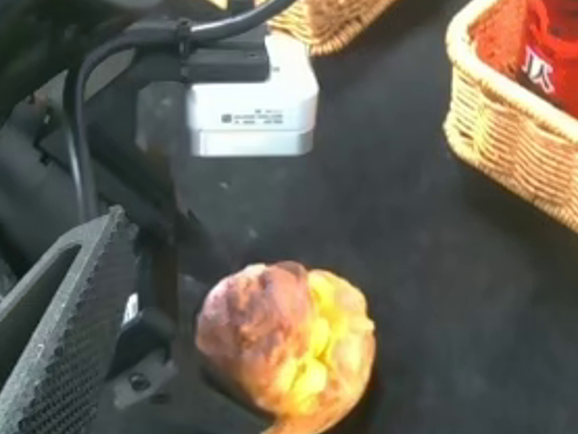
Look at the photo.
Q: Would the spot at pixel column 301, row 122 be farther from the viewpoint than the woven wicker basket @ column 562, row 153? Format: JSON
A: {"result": false}
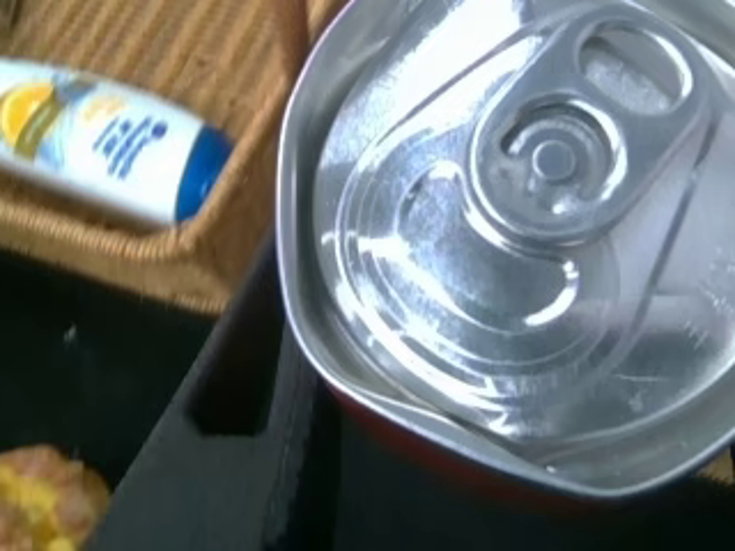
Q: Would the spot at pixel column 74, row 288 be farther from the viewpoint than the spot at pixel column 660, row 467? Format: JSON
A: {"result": true}
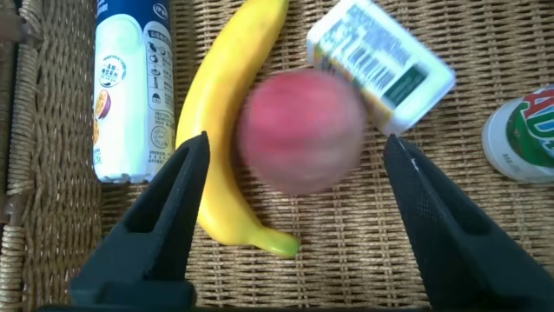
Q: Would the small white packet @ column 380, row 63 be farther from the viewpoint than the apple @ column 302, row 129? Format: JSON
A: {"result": true}
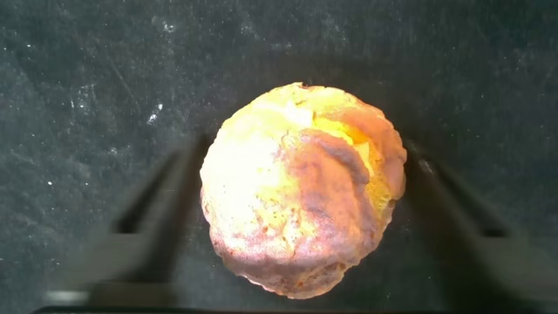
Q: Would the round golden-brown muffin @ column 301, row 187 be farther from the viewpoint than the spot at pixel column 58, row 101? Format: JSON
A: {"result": false}
